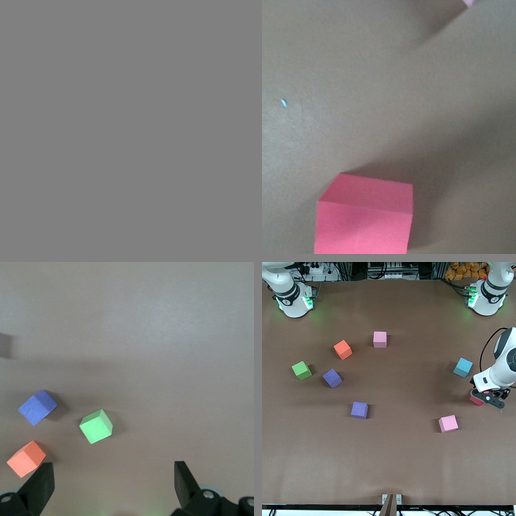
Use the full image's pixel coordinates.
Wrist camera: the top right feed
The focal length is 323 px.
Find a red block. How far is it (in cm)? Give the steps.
Pixel: (362, 233)
Opposite edges: (316, 227), (408, 241)
Size in the image = √((408 − 316)² + (241 − 227)²) = 93 px
Physical size ≈ 5.8 cm
Depth = focal length × physical size / size in the image = 323 × 5.8 / 93 = 20.1 cm
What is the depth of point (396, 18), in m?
0.224
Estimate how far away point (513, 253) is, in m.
0.262
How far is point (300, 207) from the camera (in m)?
0.263
